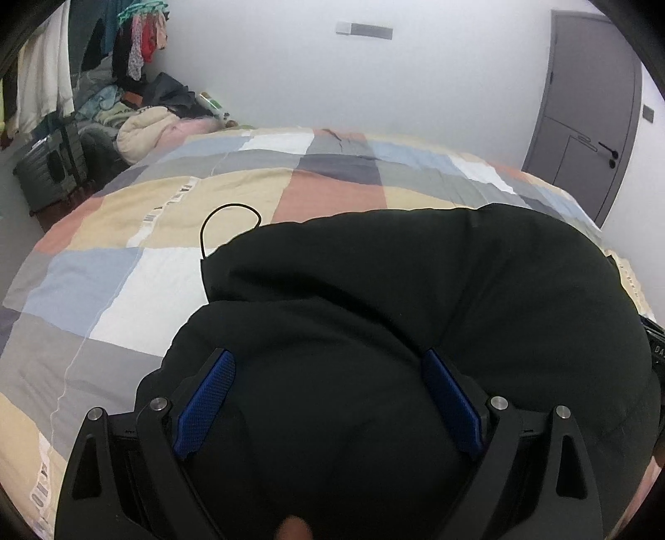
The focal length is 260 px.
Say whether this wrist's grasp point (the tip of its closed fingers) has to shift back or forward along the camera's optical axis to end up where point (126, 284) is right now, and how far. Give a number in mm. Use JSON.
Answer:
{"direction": "forward", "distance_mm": 112}

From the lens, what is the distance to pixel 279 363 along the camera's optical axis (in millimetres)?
104

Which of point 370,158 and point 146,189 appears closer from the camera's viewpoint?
point 146,189

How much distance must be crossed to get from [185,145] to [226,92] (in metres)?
1.05

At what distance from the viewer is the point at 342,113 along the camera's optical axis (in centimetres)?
137.4

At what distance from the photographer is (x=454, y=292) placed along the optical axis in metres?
0.11

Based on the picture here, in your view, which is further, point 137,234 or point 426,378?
point 137,234

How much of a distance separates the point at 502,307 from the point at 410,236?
60mm

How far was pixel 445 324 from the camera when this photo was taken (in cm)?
11.1

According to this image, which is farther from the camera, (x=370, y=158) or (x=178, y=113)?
(x=178, y=113)

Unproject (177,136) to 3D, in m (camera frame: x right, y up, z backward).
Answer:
(-0.826, 0.785, -1.074)

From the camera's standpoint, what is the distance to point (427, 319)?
11.1 cm

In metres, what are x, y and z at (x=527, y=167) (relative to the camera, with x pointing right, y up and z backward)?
(1.558, 0.873, -1.396)

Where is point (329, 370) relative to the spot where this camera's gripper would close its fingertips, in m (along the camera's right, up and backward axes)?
(0.001, -0.002, 0.031)

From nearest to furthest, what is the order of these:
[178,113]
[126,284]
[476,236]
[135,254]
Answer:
[476,236]
[126,284]
[135,254]
[178,113]

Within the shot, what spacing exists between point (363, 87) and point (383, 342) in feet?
5.45

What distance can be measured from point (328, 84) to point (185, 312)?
5.222ft

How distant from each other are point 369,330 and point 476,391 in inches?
2.08

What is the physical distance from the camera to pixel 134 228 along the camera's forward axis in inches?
12.57

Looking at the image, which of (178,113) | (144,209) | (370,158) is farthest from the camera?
(178,113)

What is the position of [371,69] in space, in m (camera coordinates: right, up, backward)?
(0.267, 1.259, -1.141)

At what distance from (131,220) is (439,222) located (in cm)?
44.8

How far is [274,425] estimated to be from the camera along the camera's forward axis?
0.271 ft

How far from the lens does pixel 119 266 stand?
0.26 metres

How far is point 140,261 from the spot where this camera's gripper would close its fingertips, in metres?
0.29

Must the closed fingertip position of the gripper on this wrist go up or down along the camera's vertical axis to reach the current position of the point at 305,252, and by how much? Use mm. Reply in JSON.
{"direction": "up", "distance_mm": 48}

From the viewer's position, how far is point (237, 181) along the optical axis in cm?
42.4
